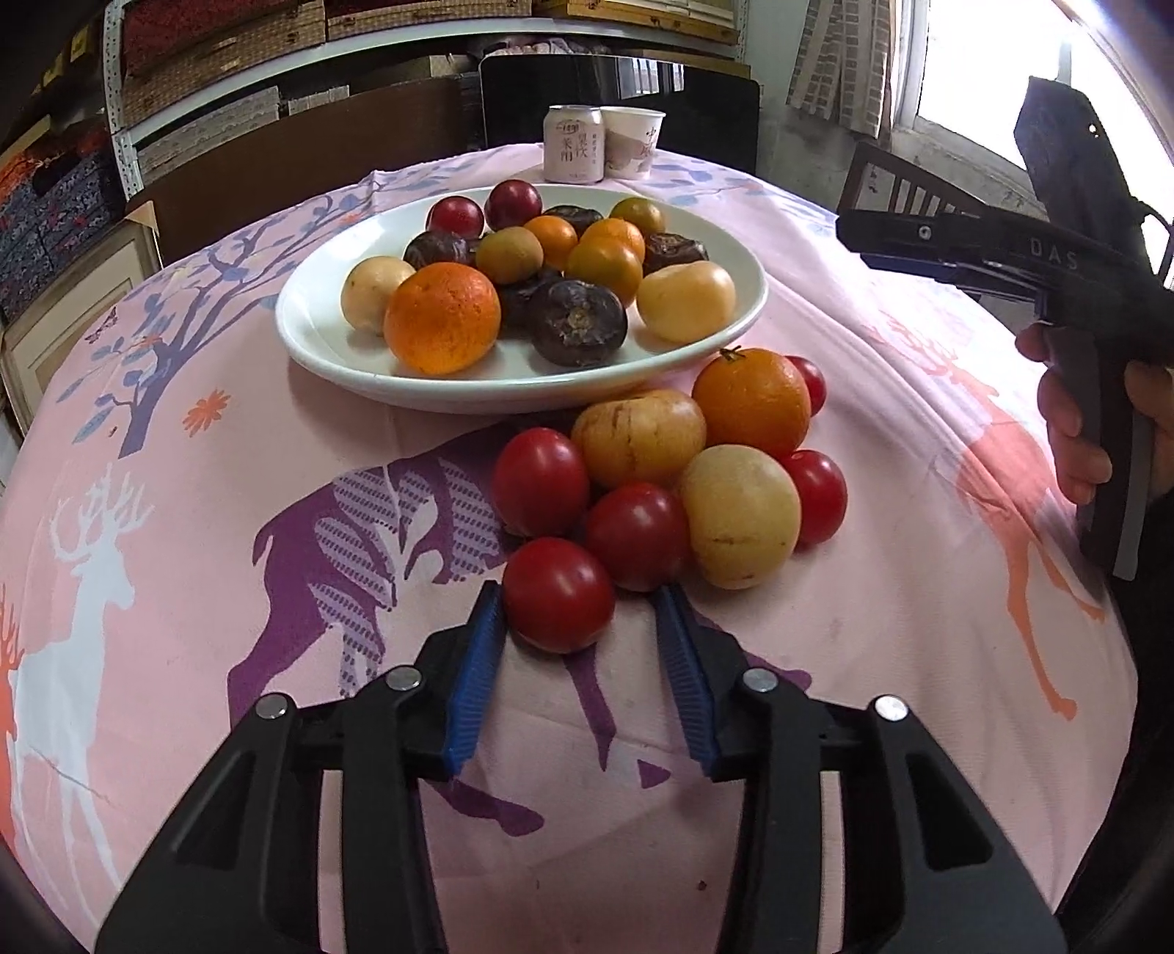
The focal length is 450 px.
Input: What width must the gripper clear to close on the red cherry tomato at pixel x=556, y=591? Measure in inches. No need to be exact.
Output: 1 inch
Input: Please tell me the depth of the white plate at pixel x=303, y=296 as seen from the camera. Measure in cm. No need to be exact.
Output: 19 centimetres
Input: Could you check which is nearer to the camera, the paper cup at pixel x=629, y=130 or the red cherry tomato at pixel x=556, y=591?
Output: the red cherry tomato
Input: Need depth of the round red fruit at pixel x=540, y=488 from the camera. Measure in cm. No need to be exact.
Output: 12 centimetres
